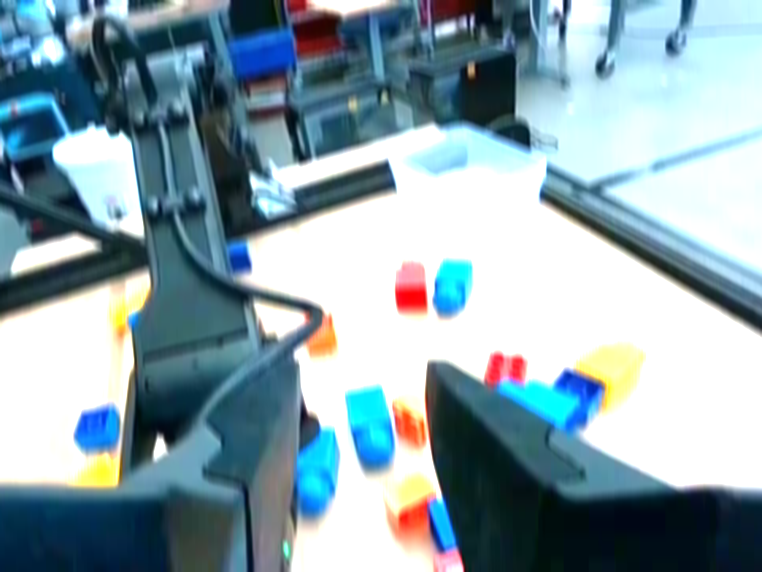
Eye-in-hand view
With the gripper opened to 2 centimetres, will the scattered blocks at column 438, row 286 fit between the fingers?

no

